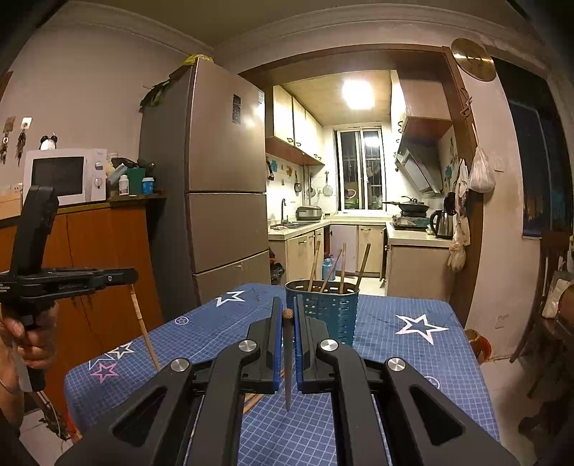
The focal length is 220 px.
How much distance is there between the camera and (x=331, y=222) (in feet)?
9.780

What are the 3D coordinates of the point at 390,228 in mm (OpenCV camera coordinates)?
(1002, -152, 1959)

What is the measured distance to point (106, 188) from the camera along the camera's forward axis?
71.9 centimetres

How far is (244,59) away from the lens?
1.309m

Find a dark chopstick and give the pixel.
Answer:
(287, 362)

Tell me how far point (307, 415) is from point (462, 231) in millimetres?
1319

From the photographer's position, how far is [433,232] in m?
1.377

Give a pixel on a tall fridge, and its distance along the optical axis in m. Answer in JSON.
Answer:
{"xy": [215, 179], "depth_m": 0.940}

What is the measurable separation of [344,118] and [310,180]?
114.7 cm

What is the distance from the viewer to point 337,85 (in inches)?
73.79

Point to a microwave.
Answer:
(64, 175)

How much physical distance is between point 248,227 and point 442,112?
155.9cm

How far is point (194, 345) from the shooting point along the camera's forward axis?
0.452 meters

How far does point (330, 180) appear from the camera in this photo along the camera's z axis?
333.0 cm

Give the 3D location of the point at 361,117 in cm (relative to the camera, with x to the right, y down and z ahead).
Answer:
(109.7, -186.5, 272.1)

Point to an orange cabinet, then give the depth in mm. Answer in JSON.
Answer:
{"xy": [100, 258], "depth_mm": 681}

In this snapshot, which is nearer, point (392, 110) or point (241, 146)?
point (241, 146)

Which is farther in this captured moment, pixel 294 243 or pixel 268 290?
pixel 294 243

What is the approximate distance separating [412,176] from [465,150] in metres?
1.363

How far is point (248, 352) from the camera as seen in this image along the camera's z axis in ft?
0.236

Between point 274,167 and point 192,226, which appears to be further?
point 274,167
